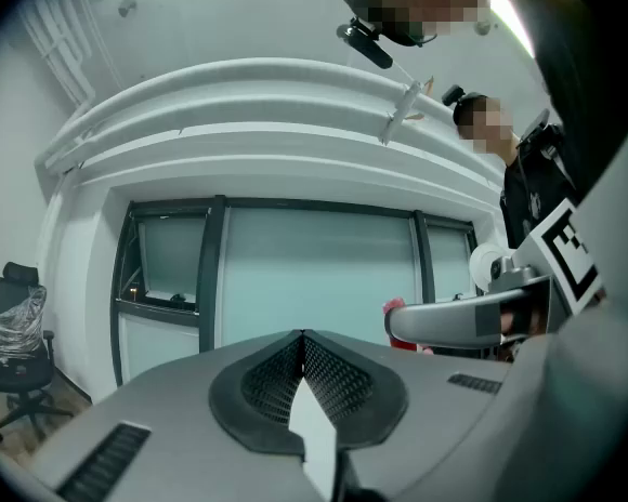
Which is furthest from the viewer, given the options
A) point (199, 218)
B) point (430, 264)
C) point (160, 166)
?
point (430, 264)

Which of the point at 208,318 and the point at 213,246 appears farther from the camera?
the point at 213,246

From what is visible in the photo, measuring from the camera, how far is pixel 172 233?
1.158m

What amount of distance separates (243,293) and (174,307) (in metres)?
0.743

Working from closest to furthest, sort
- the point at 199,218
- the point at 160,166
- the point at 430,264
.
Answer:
the point at 160,166, the point at 199,218, the point at 430,264

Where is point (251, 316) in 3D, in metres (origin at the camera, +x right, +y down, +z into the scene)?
(-0.424, 0.452, 1.028)

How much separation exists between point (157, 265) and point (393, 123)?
208.5cm

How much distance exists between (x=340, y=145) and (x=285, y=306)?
1.122 meters

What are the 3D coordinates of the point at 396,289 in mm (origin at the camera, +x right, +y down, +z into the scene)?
(684, 313, 1259)

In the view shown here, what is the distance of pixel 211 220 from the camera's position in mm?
1039

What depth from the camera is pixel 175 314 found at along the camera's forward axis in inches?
33.47

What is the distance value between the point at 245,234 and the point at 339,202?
77.7 cm

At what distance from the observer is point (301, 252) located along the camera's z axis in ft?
3.920

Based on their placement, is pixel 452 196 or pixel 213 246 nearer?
pixel 213 246

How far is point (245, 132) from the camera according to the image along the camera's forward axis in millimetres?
793

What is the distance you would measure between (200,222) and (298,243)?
875 mm

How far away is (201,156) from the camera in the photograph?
0.876 meters

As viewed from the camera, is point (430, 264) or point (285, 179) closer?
point (285, 179)

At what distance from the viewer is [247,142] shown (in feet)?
2.810

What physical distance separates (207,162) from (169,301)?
3.937ft

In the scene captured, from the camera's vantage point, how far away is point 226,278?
3.464ft

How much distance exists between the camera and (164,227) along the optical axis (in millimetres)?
1141

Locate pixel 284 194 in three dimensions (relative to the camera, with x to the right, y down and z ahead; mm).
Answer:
(-215, -419, 1152)
